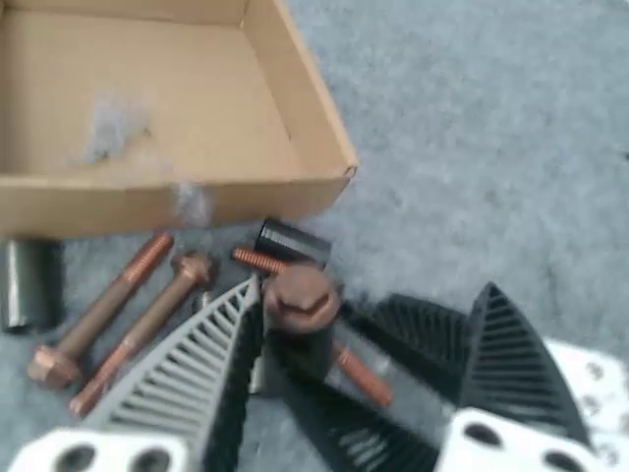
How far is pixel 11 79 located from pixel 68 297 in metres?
0.117

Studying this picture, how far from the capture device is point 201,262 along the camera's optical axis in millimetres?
184

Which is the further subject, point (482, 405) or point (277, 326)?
point (277, 326)

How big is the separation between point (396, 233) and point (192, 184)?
4.39 inches

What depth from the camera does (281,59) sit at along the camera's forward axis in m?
0.246

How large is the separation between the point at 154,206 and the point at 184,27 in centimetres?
14.2

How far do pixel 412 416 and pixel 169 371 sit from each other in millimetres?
129

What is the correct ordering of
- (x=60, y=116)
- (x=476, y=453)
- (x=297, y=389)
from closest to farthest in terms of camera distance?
1. (x=476, y=453)
2. (x=297, y=389)
3. (x=60, y=116)

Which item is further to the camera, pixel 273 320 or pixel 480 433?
pixel 273 320

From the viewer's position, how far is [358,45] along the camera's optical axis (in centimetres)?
29.8

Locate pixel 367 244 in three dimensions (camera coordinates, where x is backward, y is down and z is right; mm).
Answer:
(-223, 3, 27)

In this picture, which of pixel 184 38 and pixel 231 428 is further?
pixel 184 38

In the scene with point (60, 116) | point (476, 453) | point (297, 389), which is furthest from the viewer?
point (60, 116)

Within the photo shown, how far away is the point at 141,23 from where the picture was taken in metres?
0.255

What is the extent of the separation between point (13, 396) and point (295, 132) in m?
0.172

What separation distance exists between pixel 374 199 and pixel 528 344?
148 millimetres

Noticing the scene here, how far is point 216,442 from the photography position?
0.253 feet

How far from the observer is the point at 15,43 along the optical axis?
0.729ft

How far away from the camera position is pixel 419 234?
0.782 ft

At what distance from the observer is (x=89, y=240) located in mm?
187

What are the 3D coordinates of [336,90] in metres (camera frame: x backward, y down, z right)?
(-0.272, -0.091, 0.014)

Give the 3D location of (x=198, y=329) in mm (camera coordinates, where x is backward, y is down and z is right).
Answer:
(-103, 21, -27)

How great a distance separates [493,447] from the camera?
7.4cm
